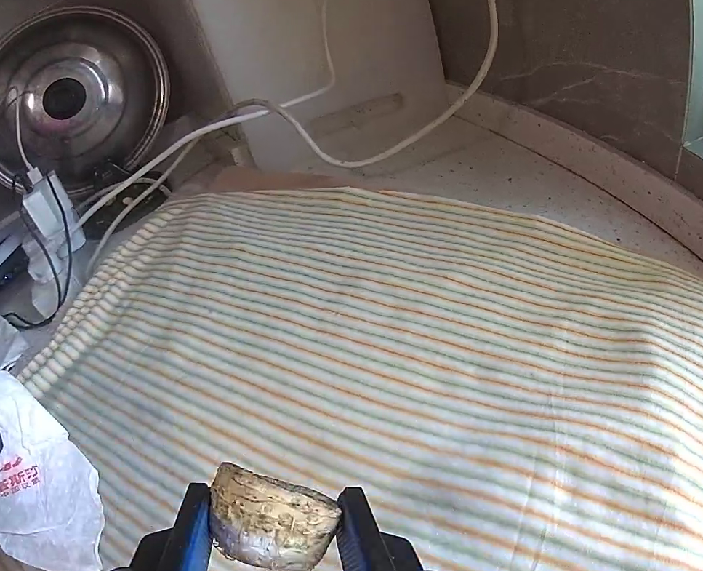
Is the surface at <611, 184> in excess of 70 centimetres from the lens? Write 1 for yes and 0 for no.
0
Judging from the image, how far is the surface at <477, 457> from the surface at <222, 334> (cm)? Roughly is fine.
~19 centimetres
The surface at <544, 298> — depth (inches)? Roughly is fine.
~11 inches
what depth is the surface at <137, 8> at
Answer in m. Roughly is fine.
~0.52 metres
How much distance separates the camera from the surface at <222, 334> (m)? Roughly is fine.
~0.31 metres
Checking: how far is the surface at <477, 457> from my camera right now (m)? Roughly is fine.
~0.21 metres
